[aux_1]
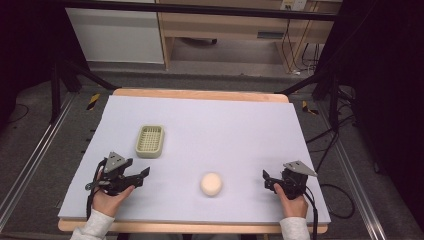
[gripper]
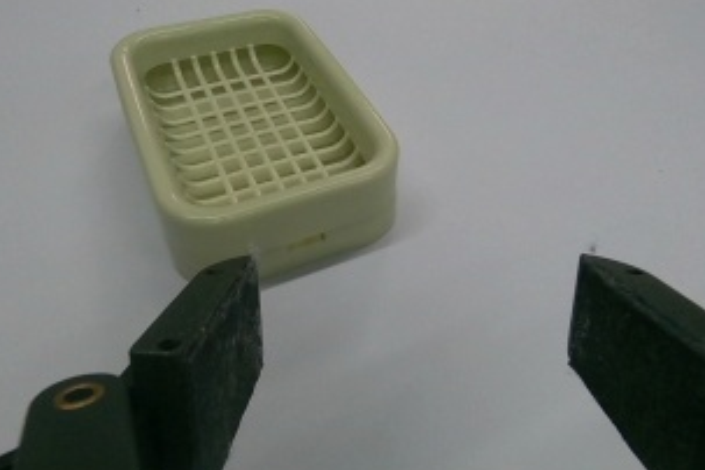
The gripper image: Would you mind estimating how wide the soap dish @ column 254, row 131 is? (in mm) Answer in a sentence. The soap dish @ column 254, row 131 measures 82 mm across.
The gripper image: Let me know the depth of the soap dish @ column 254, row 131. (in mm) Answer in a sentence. The depth at the soap dish @ column 254, row 131 is 201 mm.
